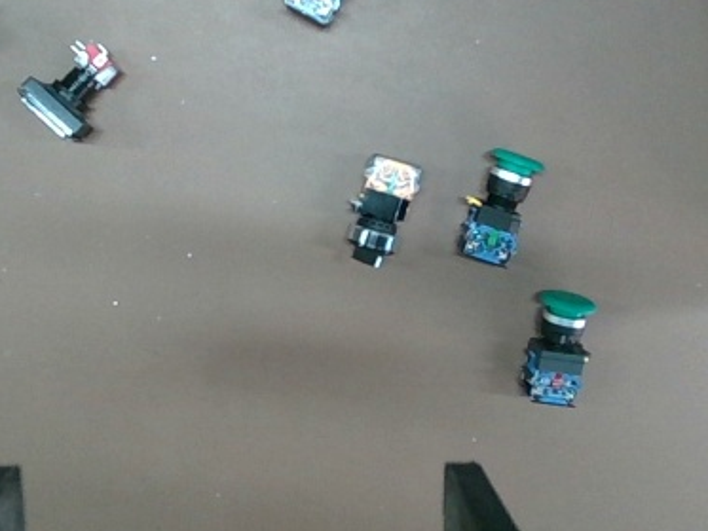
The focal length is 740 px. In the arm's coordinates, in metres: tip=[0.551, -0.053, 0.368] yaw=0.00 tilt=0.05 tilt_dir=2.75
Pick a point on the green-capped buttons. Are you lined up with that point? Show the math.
Green-capped buttons: at (560, 346)
Spot straight below the gripper: (294, 238)
Error right in the picture ≈ 0.188 m
Error up in the picture ≈ -0.075 m
Picture right, in the arm's axes = (cos(yaw), sin(yaw)) = (cos(0.00), sin(0.00)) = (1.000, 0.000)
Picture up, in the arm's axes = (-sin(yaw), cos(yaw)) = (0.000, 1.000)
Move = error right * picture right + error up * picture up = 0.188 * (1.000, 0.000) + (-0.075) * (0.000, 1.000) = (0.188, -0.075) m
Target = tip + move = (0.551, -0.053) + (0.188, -0.075) = (0.739, -0.128) m
Length of the move = sqrt(0.188^2 + (-0.075)^2) = 0.202 m
Lined up (within 0.02 m)? 0.202 >= 0.02, so no
